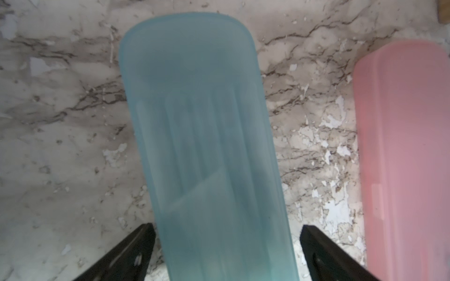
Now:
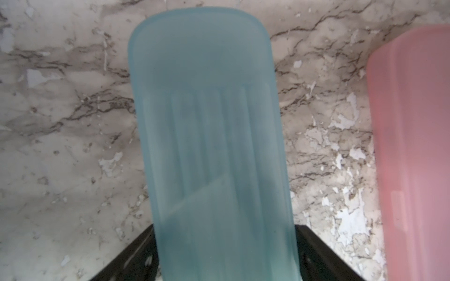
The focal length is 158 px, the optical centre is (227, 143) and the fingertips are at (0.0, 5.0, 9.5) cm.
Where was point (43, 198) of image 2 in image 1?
[44, 188]
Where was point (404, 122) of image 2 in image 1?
[382, 123]
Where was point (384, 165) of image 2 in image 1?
[366, 161]
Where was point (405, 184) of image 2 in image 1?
[383, 178]
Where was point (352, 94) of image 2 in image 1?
[340, 97]
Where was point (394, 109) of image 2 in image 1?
[375, 113]
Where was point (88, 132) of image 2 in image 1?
[93, 123]
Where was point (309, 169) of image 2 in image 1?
[301, 164]
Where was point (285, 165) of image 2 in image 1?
[277, 161]
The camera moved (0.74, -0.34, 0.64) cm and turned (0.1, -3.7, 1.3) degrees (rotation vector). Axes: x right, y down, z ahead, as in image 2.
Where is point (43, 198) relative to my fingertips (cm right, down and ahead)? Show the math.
Match in image 1: (44, 188)
Lens distortion: small
With the camera's turn undone = (44, 188) rotated by (-0.1, 3.7, -1.3) degrees = (67, 189)
Parallax in x = 67 - 43 = 24 px
Pixels from centre = 67 - 227 = -160 px
Depth = (focal length * move right - pixels from centre * move ahead) / parallax = (158 * 0.74 - (-160) * 0.64) / 24 = (116.92 - (-102.4)) / 24 = 219.32 / 24 = 9.1 cm
Right of the camera ~ -10.7 cm
Down from the camera ~ 3.0 cm
Offset = (right, down, depth) - fingertips = (-10.7, 3.0, 9.1) - (0.0, 5.0, 9.5) = (-10.7, -2.0, -0.4) cm
Between the fingers? no
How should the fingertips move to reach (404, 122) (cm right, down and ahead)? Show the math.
Match in image 1: (382, 123)
Lens distortion: small
With the camera's turn undone = (382, 123) rotated by (-0.1, 3.7, -1.3) degrees = (403, 118)
Parallax in y = 118 - 122 = -4 px, too small to triangulate
Depth ~ 9.9 cm
Right of the camera = (x - centre x) * depth / focal length = (404 - 227) * 9.9 / 158 = 11.1 cm
Down from the camera = (y - centre y) * depth / focal length = (122 - 143) * 9.9 / 158 = -1.3 cm
Offset = (right, down, depth) - fingertips = (11.1, -1.3, 9.9) - (0.0, 5.0, 9.5) = (11.1, -6.3, 0.4) cm
Between the fingers? no
